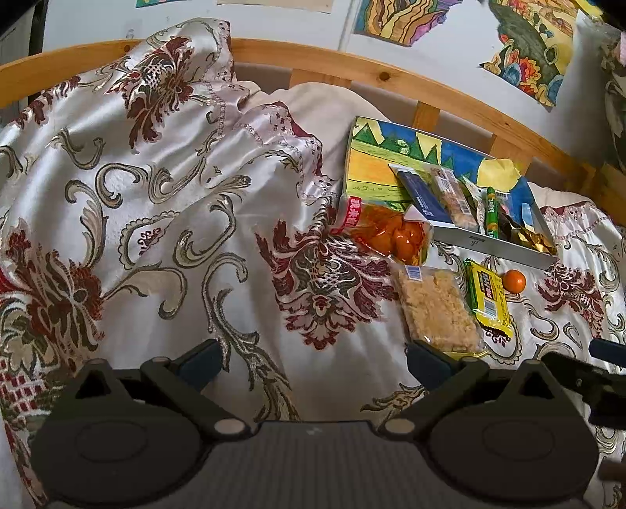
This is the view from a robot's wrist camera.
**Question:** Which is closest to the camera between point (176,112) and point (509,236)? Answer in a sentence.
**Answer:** The closer one is point (176,112).

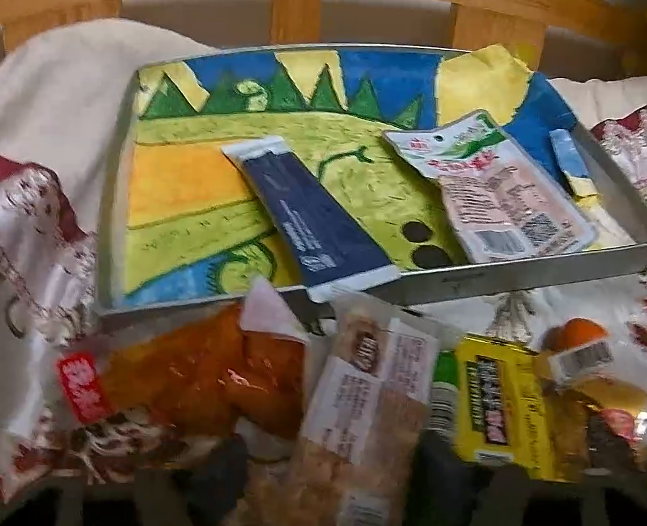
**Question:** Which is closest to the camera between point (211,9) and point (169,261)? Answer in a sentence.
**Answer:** The closer one is point (169,261).

